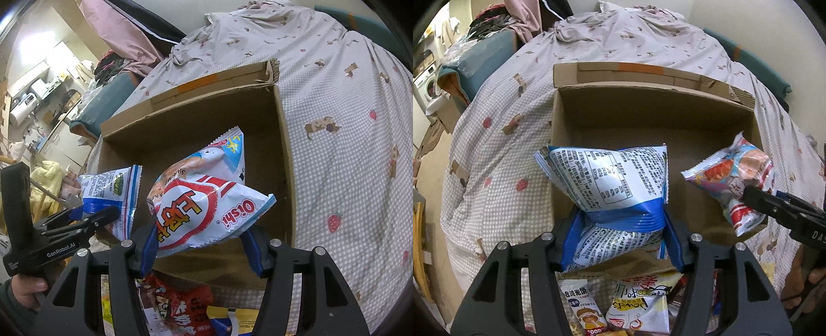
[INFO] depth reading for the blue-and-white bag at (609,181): 8 cm.
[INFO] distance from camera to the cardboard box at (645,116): 21 cm.
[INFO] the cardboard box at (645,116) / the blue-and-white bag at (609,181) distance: 15 cm.
